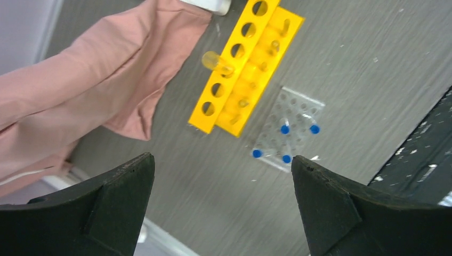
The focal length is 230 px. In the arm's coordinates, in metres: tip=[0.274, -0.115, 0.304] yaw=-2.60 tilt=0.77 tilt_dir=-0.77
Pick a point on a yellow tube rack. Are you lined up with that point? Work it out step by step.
Yellow tube rack: pixel (240, 68)
Spot straight below the gripper: (261, 119)
Offset right in the image ≈ -0.023 m
Offset up in the image ≈ 0.082 m
Image right, in the arm's axes = (cos(yaw), sin(yaw)) = (cos(-2.60), sin(-2.60)) = (-0.857, -0.516)
Image up, in the arm's axes = (-sin(yaw), cos(yaw)) = (0.516, -0.857)
Move = offset right · image right + offset up · image up = -0.023 · (-0.857, -0.516) + 0.082 · (0.516, -0.857) = (0.062, -0.058) m
Goal = tip + move = (0.274, -0.115) + (0.062, -0.058) = (0.336, -0.173) m
Distance to move = √(0.062² + (-0.058)²) = 0.085 m
Lined up (within 0.02 m)? 0.085 ≥ 0.02, so no
